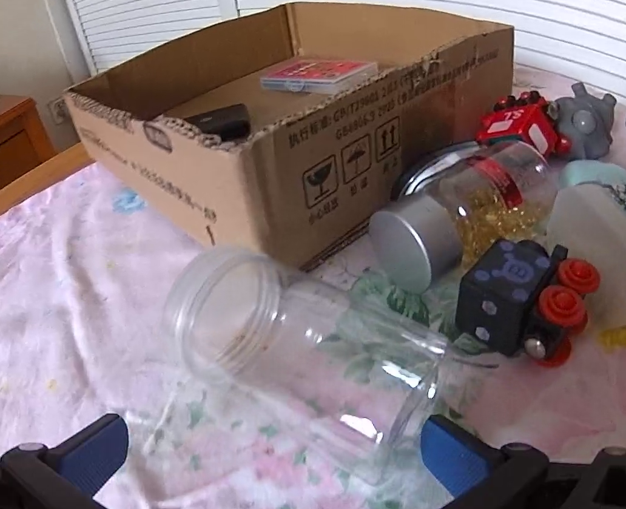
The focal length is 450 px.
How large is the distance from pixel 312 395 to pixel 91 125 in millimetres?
228

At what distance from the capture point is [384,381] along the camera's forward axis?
167mm

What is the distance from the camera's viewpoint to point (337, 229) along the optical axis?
0.712 ft

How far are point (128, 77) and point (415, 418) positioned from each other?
33.9 cm

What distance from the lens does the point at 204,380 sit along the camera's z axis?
175 millimetres

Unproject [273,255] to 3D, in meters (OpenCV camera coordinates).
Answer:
(-0.017, 0.000, 0.192)

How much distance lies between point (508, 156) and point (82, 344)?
22.4cm

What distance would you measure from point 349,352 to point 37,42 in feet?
4.904

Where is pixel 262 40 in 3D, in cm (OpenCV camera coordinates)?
(-4.6, -21.9, 42.1)

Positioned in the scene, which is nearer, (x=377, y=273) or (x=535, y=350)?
(x=535, y=350)

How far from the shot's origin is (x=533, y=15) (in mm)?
480

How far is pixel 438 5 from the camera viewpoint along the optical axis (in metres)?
0.558

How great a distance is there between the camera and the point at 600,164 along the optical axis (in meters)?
0.232

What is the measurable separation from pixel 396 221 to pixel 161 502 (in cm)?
13.9

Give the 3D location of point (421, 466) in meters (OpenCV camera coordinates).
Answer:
(0.039, 0.071, 0.139)

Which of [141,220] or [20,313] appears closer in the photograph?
[20,313]

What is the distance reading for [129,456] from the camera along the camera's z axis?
0.150m

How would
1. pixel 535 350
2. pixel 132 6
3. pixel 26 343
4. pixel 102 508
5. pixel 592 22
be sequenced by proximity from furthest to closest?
pixel 132 6
pixel 592 22
pixel 26 343
pixel 535 350
pixel 102 508

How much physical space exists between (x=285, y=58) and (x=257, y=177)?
0.336 metres

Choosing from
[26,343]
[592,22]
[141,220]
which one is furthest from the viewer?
[592,22]

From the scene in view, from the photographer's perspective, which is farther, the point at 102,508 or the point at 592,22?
the point at 592,22

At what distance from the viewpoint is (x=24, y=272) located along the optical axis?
0.809 ft

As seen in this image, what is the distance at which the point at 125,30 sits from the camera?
3.483 ft
